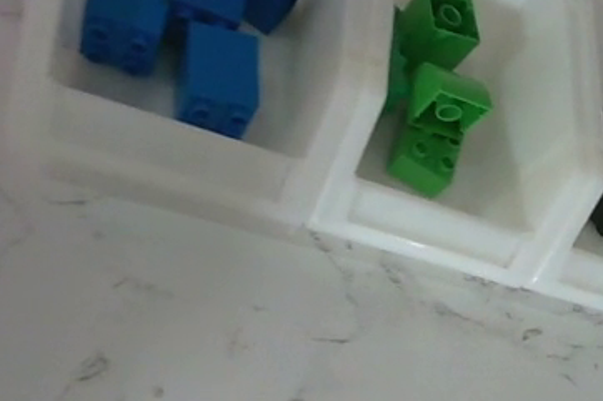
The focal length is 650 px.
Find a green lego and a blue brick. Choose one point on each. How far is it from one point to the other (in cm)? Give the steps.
Green lego: pixel (440, 29), depth ≈ 35.6 cm
Blue brick: pixel (217, 95), depth ≈ 28.3 cm
Difference in the image plane ≈ 11.7 cm
Depth difference = 35.6 − 28.3 = 7.3 cm
Straight-line distance = √(difference in the image plane² + depth difference²) = √(11.7² + 7.3²) = 13.8 cm
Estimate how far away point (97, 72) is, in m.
0.294
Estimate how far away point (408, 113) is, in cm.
34.0
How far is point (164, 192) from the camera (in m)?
0.291
